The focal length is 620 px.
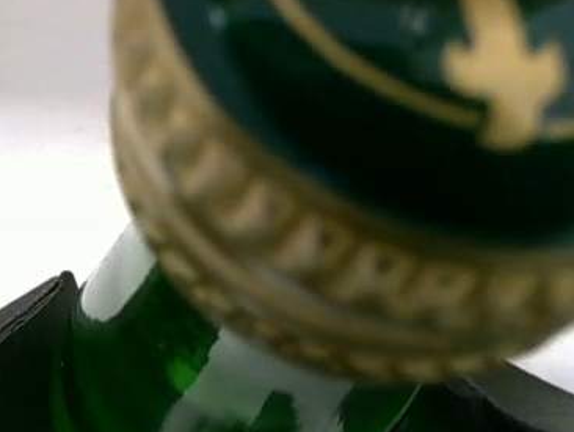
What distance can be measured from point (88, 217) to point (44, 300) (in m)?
0.106

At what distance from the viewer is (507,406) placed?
0.258ft

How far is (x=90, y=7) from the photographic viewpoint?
0.837 feet

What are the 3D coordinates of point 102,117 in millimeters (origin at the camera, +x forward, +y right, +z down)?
(239, -73, -39)

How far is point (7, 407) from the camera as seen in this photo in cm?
10.0

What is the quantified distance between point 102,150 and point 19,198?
36mm

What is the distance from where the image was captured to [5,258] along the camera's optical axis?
0.705 feet

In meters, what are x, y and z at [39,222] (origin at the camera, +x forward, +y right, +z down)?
(0.221, -0.091, 0.002)

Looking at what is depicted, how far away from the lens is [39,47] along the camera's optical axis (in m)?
0.246

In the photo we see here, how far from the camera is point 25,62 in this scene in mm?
243

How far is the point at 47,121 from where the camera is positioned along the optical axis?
0.235 m

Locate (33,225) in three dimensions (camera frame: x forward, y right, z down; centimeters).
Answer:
(22.0, -9.3, 0.3)

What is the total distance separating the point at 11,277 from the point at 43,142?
0.054 metres

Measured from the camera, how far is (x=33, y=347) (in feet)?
0.369

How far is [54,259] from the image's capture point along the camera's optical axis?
0.217 metres

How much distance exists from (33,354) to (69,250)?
0.367 feet
